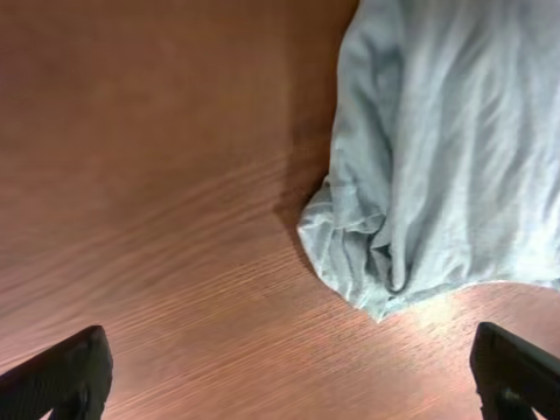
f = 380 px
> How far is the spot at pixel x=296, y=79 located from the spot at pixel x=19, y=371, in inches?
About 6.5 in
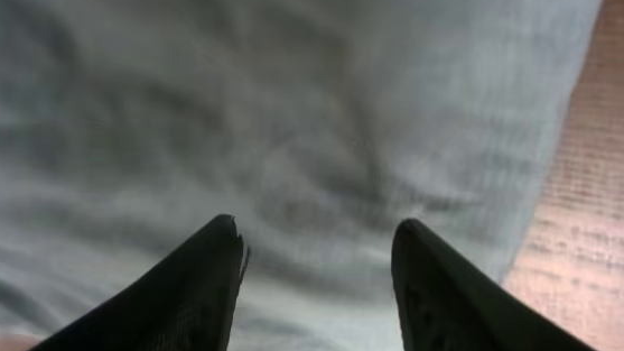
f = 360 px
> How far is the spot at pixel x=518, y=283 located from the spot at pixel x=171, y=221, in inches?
About 5.4 in
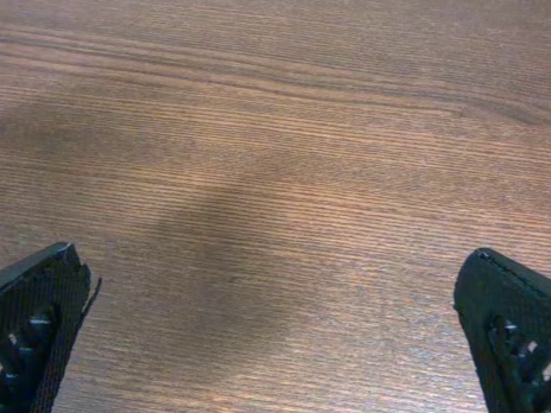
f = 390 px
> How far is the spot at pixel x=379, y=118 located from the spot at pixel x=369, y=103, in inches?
About 0.5 in
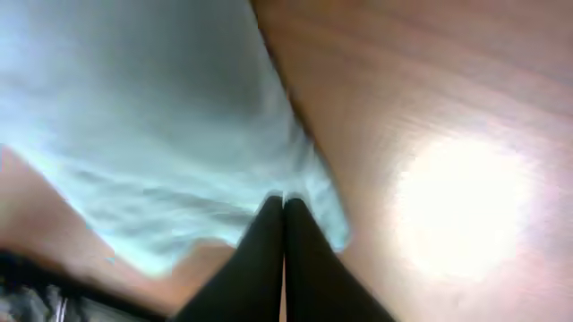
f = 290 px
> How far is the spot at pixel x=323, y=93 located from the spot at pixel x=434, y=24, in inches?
About 1.8 in
